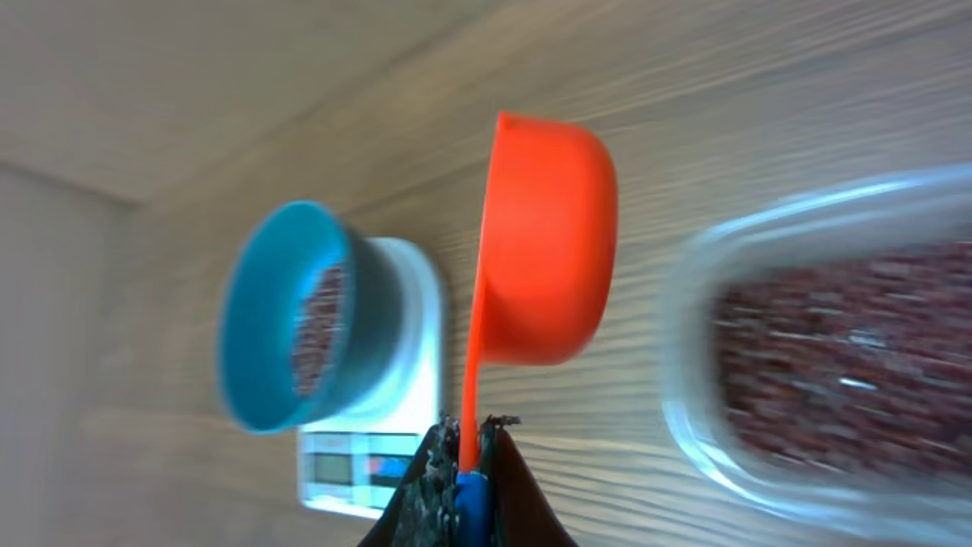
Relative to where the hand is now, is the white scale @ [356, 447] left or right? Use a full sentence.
Relative to my fingers, the white scale is on my left.
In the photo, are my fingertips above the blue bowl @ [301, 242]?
No.
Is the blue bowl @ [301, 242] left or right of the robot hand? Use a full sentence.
To bring the tool in line with the blue bowl, nudge it left.
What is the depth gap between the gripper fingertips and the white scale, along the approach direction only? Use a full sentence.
Moving straight along its axis, the tool tip reaches the level of the white scale after 0.224 m.
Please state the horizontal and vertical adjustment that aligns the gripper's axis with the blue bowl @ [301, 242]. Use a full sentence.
To center the blue bowl @ [301, 242] on the tool axis, the gripper moves 0.151 m left and 0.076 m down.
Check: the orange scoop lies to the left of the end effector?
no
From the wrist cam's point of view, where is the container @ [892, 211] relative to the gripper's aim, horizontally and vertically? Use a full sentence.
The gripper is lined up with the container @ [892, 211] once it moves 0.151 m right and 0.016 m up.
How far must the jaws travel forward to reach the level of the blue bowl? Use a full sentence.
Along where the gripper points, the separation between its tips and the blue bowl is 0.307 m.
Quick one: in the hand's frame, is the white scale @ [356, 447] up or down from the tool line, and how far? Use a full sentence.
In gripper coordinates, the vertical correction needed to align with the white scale @ [356, 447] is 0.218 m down.
